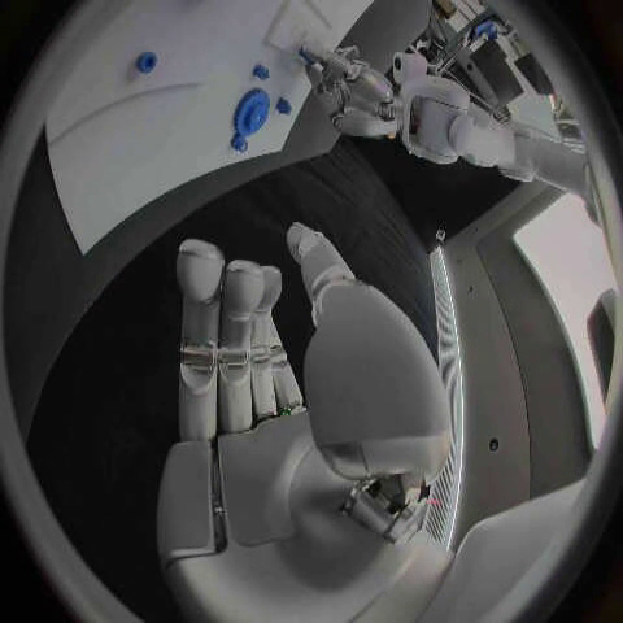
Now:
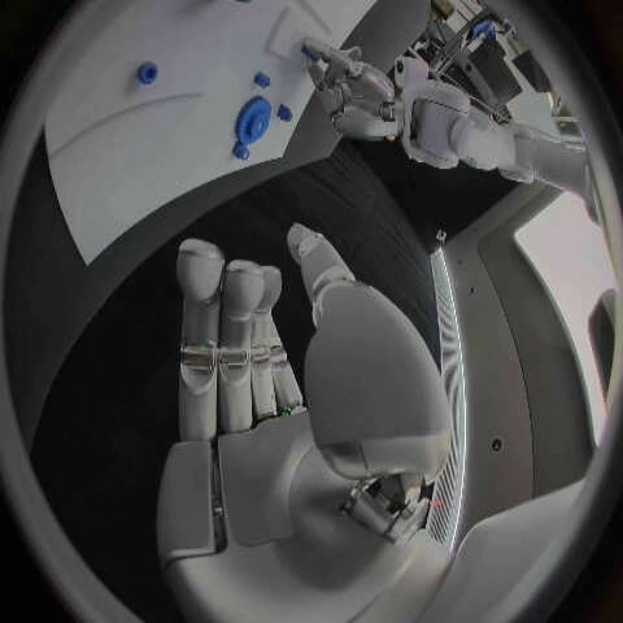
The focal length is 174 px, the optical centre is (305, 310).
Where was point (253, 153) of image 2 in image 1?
[252, 146]
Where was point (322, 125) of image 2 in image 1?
[321, 120]
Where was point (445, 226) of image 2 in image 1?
[445, 225]
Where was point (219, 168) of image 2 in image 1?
[218, 159]
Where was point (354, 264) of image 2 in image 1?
[354, 262]
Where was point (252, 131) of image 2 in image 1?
[250, 123]
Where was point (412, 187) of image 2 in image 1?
[411, 186]
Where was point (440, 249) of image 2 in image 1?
[439, 248]
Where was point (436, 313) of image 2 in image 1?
[435, 313]
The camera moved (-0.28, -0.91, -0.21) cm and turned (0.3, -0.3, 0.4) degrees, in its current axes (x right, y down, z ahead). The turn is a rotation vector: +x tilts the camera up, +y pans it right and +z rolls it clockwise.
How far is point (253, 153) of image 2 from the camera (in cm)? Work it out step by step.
Match in image 1: (252, 146)
Lens distortion: too large to triangulate
Depth by eye ≈ 24.9 cm
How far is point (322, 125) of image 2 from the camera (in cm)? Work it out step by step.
Match in image 1: (321, 120)
Lens distortion: too large to triangulate
Depth by eye ≈ 37.2 cm
